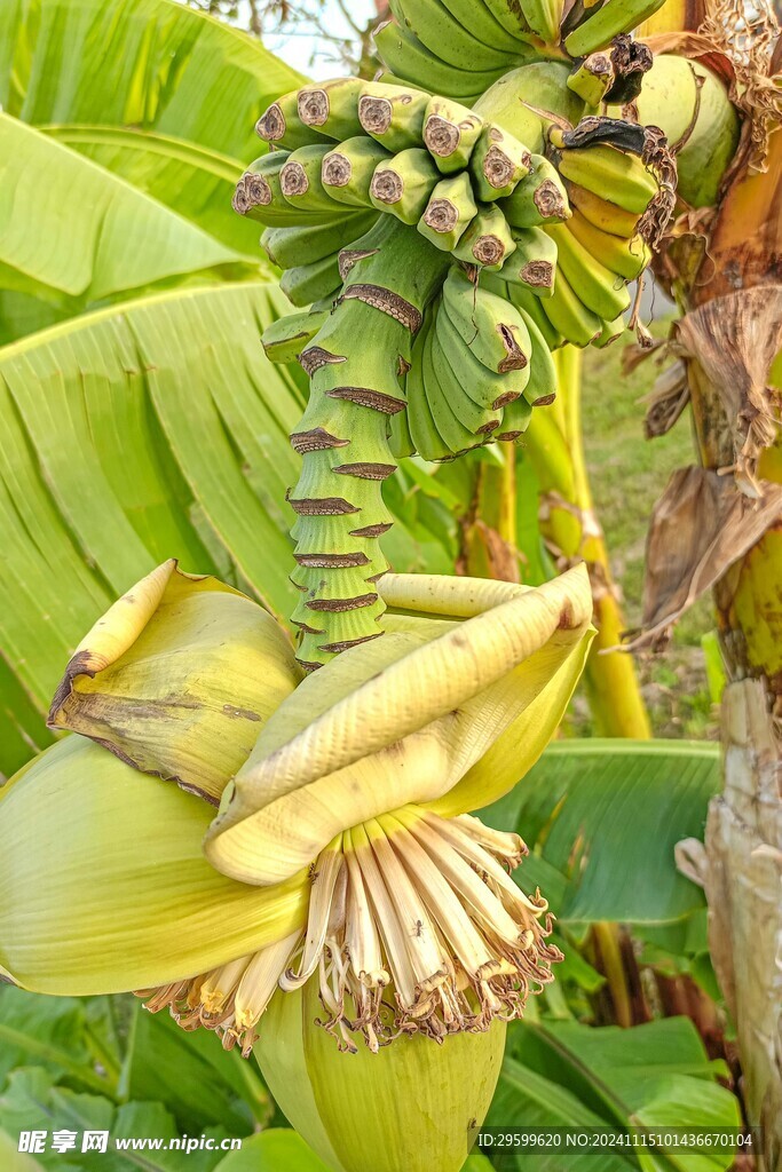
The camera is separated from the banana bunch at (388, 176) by 710 millimeters.
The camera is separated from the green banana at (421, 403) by 872 millimeters.
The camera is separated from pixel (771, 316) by 1212 millimeters.
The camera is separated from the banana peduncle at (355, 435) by 764 millimeters.
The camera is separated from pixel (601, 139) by 772 millimeters.
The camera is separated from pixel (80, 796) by 730 millimeters.
